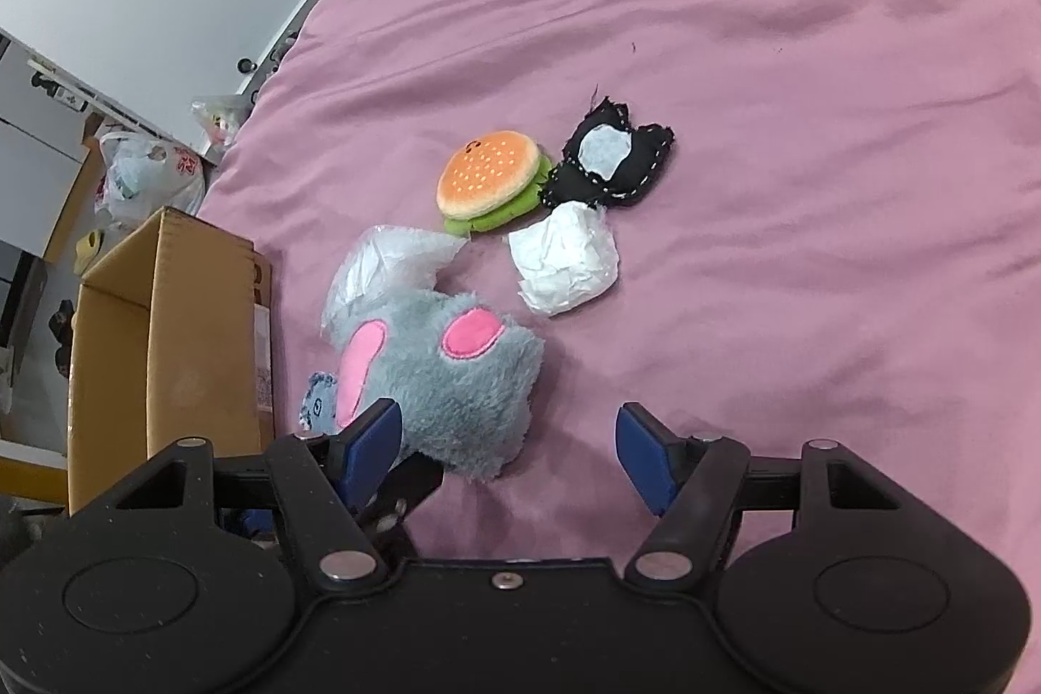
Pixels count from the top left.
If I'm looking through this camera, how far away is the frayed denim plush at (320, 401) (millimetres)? 277 mm
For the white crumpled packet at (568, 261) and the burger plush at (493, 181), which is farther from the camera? the burger plush
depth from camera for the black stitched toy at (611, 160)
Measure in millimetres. 241 mm
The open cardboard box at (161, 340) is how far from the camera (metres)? 0.249 m
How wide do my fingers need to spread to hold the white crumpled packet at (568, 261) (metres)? 0.044 m
